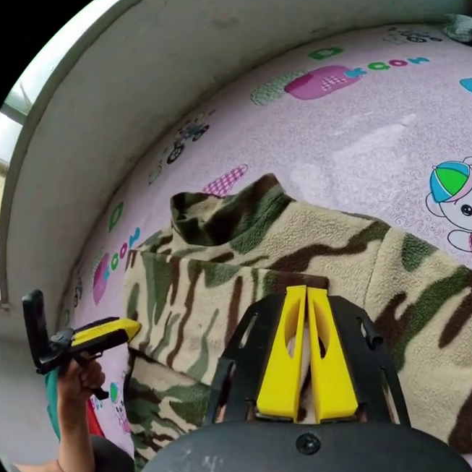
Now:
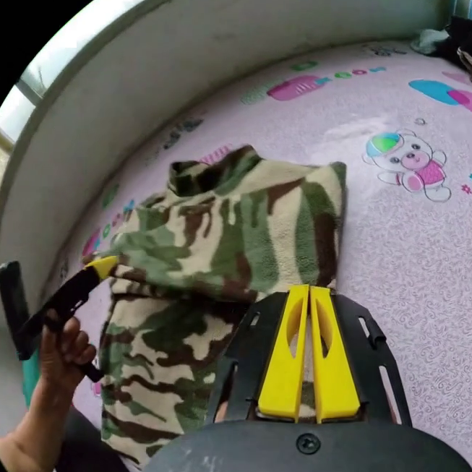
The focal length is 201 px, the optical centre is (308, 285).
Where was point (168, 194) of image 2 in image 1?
[174, 236]
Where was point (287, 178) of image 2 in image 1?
[328, 234]
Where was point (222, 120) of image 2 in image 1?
[233, 127]
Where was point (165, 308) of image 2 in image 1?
[190, 383]
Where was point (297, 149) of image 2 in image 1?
[336, 181]
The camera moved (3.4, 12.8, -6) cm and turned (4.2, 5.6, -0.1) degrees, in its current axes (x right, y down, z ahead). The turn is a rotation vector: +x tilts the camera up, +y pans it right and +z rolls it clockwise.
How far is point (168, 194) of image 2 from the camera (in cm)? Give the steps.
Match in image 1: (174, 236)
Lens distortion: too large to triangulate
Depth by eye ≈ 34.6 cm
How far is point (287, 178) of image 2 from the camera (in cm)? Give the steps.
Match in image 1: (328, 234)
Lens distortion: too large to triangulate
Depth by eye ≈ 29.1 cm
